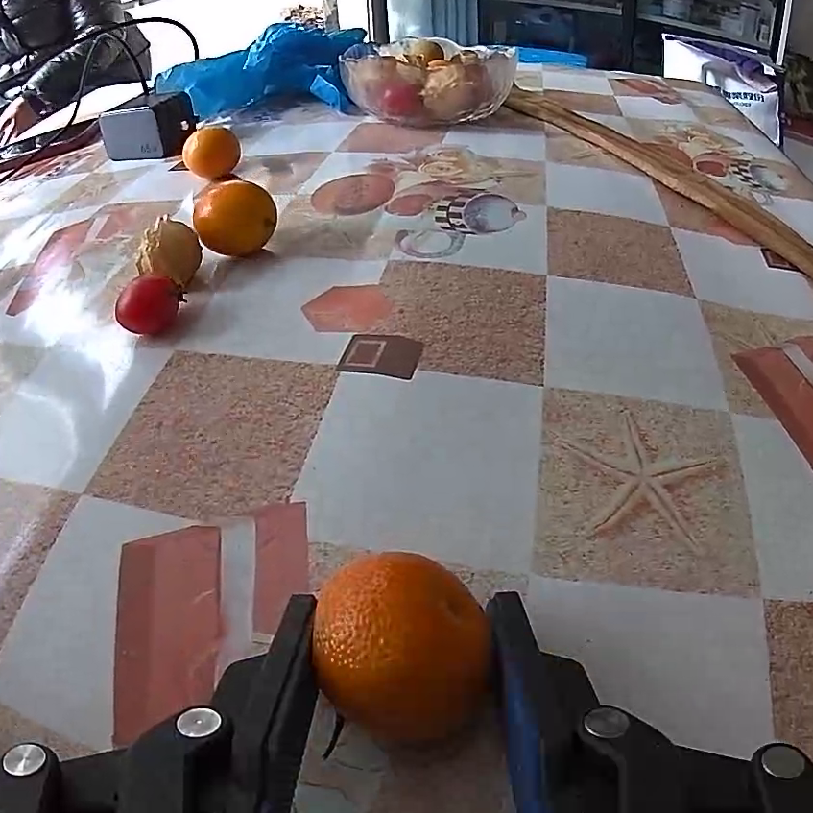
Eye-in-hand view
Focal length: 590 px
In a left-right flipped copy of this picture, which side would the peeled fruit @ <168, 251> be on relative to the orange @ <402, 635>, right or left? -> right
Suppose I flip the picture like a mirror. Where does the orange @ <402, 635> land relative to the peeled fruit @ <168, 251>: left or right? -> left
If the true camera distance of the orange @ <402, 635> were mistakenly recorded as the distance of the peeled fruit @ <168, 251>, would the recorded value for the peeled fruit @ <168, 251> be too high or too low? -> too low
Does reaching the orange @ <402, 635> with the camera take a longer move than reaching the peeled fruit @ <168, 251>? -> no
Turn the image upside down: which of the peeled fruit @ <168, 251> or the orange @ <402, 635> would now appear higher? -> the orange
